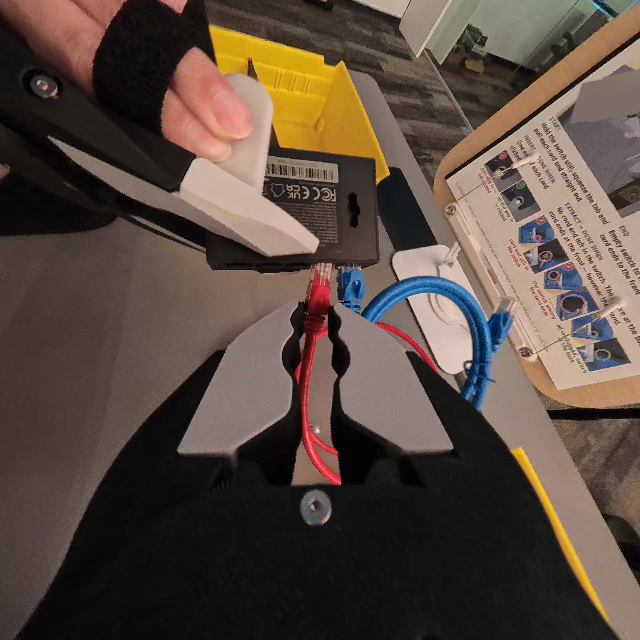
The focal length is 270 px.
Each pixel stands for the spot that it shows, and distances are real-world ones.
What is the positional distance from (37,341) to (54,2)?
11.09 inches

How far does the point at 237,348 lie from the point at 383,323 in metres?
0.310

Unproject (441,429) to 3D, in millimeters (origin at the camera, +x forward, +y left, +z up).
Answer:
(69, -31, -28)

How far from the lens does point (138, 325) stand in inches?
11.48

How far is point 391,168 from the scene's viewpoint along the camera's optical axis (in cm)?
55.6

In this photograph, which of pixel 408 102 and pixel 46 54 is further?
pixel 408 102

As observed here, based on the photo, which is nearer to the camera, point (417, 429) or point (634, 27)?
point (417, 429)

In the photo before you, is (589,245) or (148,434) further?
(589,245)

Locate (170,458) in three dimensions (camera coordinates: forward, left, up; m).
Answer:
(0.062, 0.035, -0.032)

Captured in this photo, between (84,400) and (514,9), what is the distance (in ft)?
15.886

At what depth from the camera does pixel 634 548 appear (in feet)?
4.437

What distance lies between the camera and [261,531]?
0.047 meters

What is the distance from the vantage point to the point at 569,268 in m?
0.284

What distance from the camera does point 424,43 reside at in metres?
2.466

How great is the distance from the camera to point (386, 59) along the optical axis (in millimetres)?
2296

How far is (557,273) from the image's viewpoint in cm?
29.0

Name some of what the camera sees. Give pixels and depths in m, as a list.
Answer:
- wooden board (492, 132): 0.316 m
- yellow bin (304, 97): 0.440 m
- switch (322, 207): 0.137 m

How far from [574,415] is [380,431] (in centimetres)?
105.3
